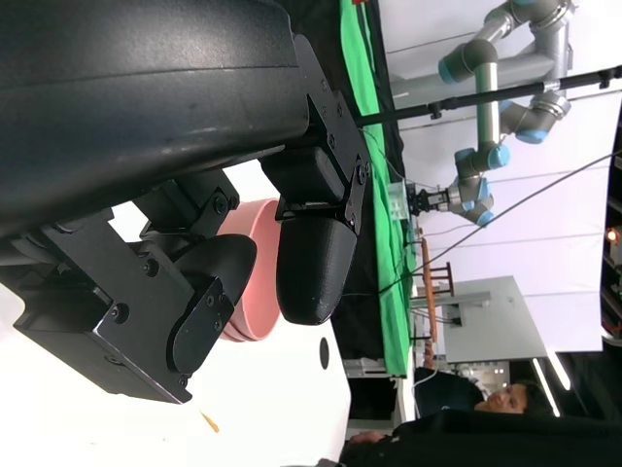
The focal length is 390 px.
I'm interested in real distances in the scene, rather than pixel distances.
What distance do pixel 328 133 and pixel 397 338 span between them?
115.9 cm

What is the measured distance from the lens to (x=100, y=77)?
0.181ft

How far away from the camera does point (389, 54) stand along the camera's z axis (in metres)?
2.28

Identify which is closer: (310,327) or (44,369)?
(44,369)

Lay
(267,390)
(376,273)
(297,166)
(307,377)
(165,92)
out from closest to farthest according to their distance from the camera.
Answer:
(165,92), (297,166), (267,390), (307,377), (376,273)

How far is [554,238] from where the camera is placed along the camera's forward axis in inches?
90.99

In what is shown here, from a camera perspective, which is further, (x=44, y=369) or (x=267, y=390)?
(x=267, y=390)

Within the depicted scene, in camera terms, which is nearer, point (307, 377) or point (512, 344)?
point (307, 377)

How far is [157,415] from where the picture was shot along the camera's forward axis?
0.29 metres

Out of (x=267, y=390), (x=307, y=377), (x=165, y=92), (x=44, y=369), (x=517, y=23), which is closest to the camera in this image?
(x=165, y=92)

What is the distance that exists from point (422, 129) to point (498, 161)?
4.487 feet

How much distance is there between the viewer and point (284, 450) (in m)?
0.50

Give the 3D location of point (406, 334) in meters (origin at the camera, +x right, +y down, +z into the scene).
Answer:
(0.312, 0.348, 1.329)

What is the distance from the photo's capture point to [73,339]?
0.262 ft

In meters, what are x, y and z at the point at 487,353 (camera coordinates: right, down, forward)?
(0.698, 0.490, 1.563)

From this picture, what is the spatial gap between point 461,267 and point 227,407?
237.7 cm

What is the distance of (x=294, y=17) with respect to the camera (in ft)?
3.12

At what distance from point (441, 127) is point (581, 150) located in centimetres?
80.9

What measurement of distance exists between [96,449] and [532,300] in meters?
2.76

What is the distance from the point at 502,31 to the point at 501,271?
1405 millimetres

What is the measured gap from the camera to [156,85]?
6.2cm

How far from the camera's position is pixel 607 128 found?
202.2 centimetres

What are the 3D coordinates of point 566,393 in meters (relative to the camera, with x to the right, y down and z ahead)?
(3.186, 2.041, 4.862)
